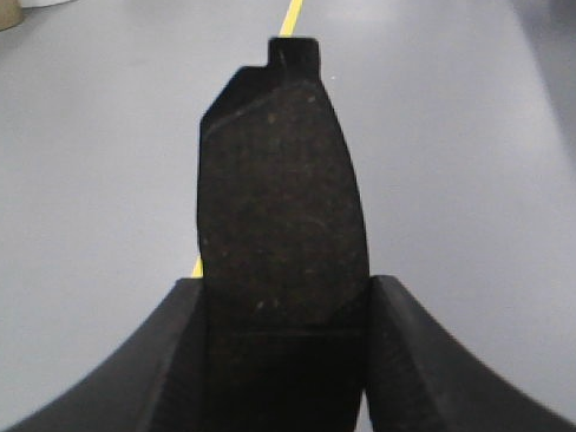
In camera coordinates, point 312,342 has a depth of 12.8 cm.
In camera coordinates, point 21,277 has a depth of 156.3 cm.
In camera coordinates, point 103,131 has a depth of 208.6 cm.
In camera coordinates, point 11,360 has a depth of 136.7 cm.
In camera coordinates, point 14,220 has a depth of 174.7 cm.
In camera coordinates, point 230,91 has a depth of 12.9 cm.
